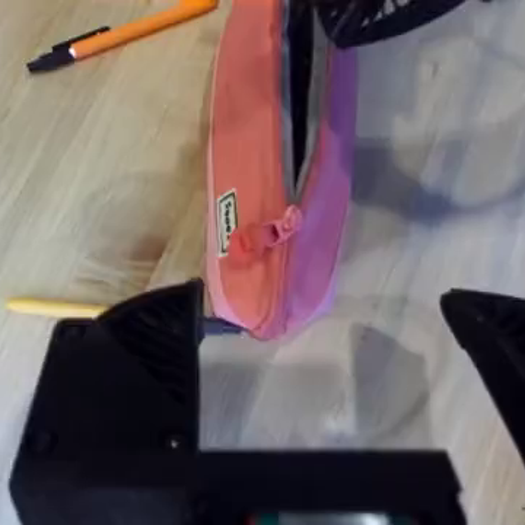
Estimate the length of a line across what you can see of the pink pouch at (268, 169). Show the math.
True span: about 8.2 cm
Opposite edges: (207, 166), (350, 173)
Span in the image = sqrt((350 - 207)^2 + (173 - 166)^2) = 143 px
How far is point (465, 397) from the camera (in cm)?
32.3
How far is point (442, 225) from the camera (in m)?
0.351
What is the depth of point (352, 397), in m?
0.322
